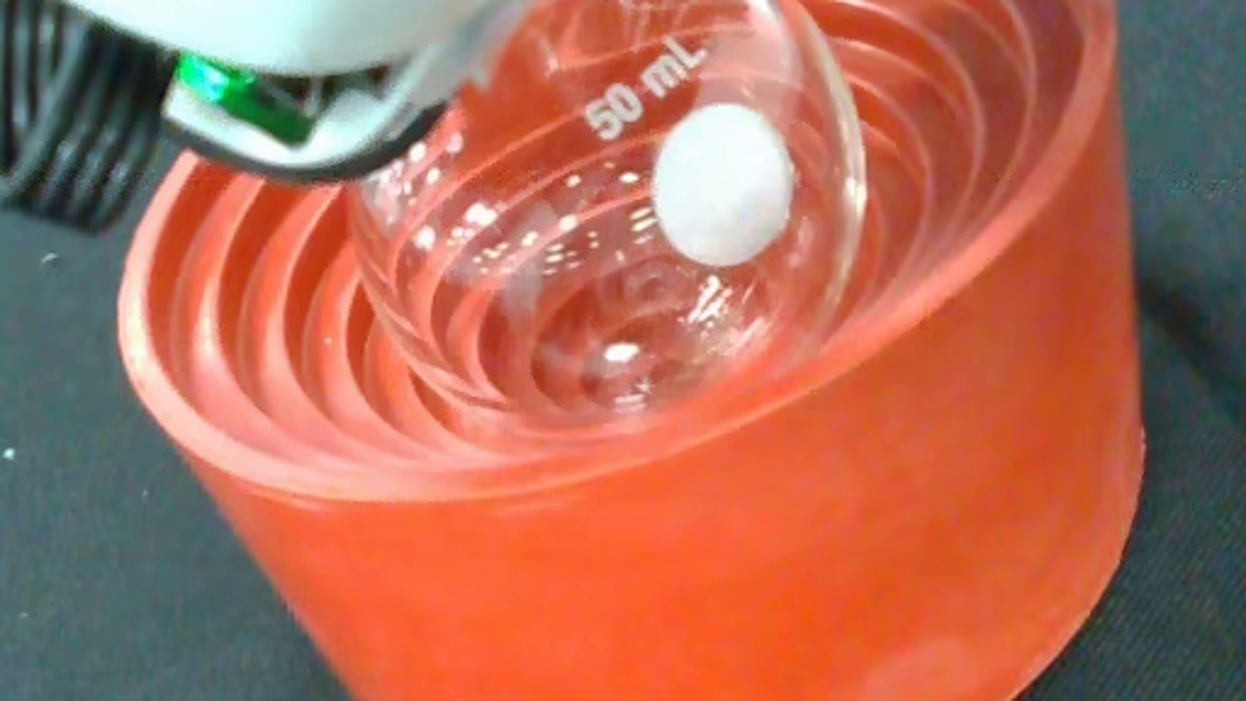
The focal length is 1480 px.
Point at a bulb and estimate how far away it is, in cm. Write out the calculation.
Pixel: (621, 232)
Edge pixels: (351, 197), (862, 197)
Apparent span = 862 - 351 = 511 px
Actual span ≈ 4.6 cm
Depth = focal length × actual span / apparent span = 1480 × 4.6 / 511 = 13.3 cm
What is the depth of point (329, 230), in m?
0.16
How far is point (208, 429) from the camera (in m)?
0.13
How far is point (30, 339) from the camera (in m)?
0.24
